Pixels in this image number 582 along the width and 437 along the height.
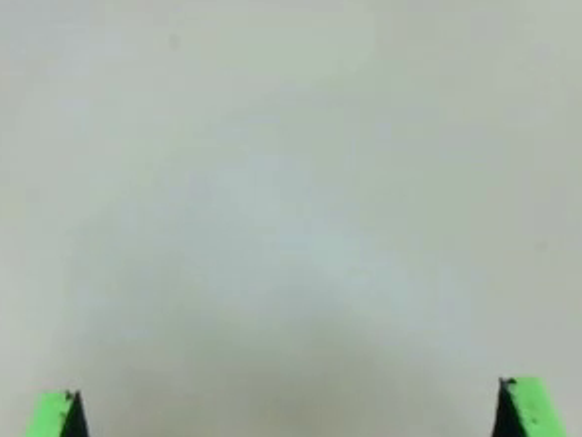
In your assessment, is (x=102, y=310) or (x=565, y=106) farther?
(x=565, y=106)

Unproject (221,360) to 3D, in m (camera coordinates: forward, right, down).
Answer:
(0.261, -0.025, 0.052)

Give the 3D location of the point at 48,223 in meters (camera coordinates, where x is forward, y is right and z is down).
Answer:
(0.255, -0.088, 0.002)

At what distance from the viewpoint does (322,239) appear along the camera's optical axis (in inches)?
10.66

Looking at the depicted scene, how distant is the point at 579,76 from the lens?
0.295 m

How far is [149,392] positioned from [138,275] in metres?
0.043

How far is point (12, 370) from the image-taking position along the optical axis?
24.8cm

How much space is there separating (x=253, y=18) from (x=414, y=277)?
117 millimetres

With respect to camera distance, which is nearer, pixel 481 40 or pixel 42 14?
pixel 42 14

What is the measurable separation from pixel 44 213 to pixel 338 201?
0.360 feet

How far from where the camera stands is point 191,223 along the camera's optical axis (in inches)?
10.37

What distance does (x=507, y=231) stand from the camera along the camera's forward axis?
28.3cm

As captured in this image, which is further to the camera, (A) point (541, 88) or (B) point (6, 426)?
(A) point (541, 88)

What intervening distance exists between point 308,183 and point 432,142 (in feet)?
0.173

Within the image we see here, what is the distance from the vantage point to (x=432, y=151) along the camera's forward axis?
28.1 centimetres

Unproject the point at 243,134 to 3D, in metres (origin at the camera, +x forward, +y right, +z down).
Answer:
(0.269, -0.018, -0.032)

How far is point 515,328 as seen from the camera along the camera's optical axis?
11.06 inches

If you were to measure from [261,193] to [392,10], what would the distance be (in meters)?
0.092

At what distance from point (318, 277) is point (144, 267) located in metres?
0.065

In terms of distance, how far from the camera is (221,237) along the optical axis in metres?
0.265

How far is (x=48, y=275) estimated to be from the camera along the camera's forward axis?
0.831 ft
